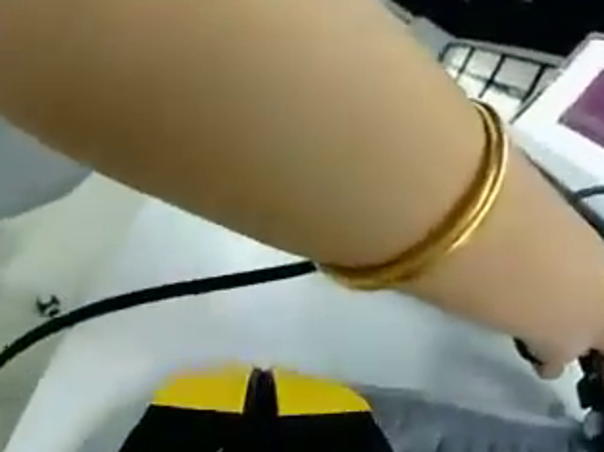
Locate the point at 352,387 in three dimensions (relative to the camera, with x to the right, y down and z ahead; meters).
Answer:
(0.023, 0.070, 0.164)

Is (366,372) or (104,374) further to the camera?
(366,372)

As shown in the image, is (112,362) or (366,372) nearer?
(112,362)

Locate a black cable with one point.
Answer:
(110,306)

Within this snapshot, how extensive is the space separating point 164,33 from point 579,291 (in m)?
0.17

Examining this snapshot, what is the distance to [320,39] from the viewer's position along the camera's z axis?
7.2 cm

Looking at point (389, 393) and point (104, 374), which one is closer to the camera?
point (104, 374)

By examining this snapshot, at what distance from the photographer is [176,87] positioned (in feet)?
0.23

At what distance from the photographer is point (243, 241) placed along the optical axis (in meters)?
0.21

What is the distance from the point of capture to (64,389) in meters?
0.10

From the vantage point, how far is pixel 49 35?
58 mm

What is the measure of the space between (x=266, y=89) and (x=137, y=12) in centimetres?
2.8

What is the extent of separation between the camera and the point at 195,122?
0.07 meters

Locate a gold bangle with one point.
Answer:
[460,212]

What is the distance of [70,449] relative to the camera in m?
0.08

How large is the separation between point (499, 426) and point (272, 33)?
213 mm

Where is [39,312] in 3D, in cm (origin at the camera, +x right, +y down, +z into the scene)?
(-67.9, 25.3, 88.8)

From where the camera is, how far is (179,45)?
6.5 centimetres

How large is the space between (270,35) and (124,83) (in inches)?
1.15
